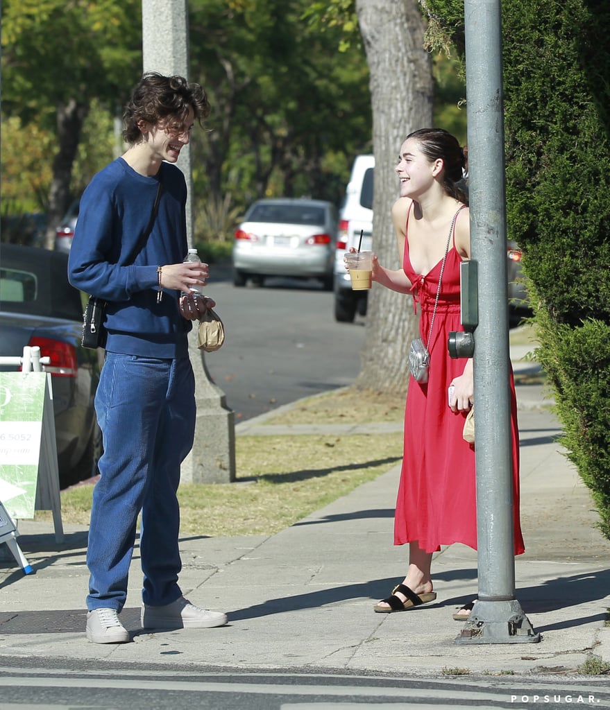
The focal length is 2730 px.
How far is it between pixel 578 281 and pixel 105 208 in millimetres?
1873

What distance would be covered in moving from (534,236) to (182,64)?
7.46 meters

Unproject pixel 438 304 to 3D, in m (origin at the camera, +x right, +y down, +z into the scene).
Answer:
(0.55, -0.21, 11.20)

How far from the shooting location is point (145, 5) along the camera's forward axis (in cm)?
1806

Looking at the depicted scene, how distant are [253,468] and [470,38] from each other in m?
10.2

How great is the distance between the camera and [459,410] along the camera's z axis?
10.7m

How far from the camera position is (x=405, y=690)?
8.80 metres

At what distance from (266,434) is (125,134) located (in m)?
13.1

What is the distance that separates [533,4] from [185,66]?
7.61 metres

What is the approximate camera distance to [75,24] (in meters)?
60.8

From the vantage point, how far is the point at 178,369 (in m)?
10.4

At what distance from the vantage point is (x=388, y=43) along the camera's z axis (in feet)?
86.4

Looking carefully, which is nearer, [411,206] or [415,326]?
[411,206]

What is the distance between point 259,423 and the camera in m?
24.9

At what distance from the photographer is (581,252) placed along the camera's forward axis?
412 inches

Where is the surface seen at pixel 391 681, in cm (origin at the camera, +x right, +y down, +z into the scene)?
(29, 109, 908)

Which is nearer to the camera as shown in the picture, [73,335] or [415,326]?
[73,335]

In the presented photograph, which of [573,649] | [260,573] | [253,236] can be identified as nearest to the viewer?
[573,649]

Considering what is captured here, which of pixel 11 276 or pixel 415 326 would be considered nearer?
pixel 11 276

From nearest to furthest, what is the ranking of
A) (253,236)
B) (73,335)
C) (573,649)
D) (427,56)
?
(573,649) < (73,335) < (427,56) < (253,236)

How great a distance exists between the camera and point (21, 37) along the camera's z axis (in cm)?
5875

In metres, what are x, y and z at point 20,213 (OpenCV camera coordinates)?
(-6.12, -3.04, 58.72)

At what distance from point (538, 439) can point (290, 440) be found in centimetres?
217
